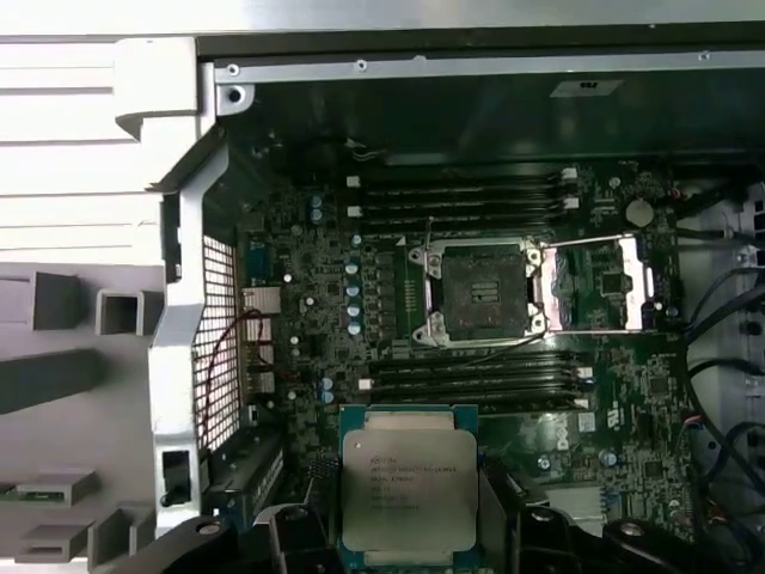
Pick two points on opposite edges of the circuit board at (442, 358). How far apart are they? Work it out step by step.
Physical size ≈ 30.3 cm
Endpoints: (248, 367), (681, 348)
Size in the image = sqrt((681 - 248)^2 + (367 - 348)^2) = 433 px
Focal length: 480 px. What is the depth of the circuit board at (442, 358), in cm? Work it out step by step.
Distance from the camera = focal length * physical size / size in the image = 480 * 30.3 / 433 = 33.6 cm
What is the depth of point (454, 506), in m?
0.148
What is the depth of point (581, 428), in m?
0.332
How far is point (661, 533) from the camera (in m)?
0.103
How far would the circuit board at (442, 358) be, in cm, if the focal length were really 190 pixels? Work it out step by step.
Distance from the camera = focal length * physical size / size in the image = 190 * 30.3 / 433 = 13.3 cm
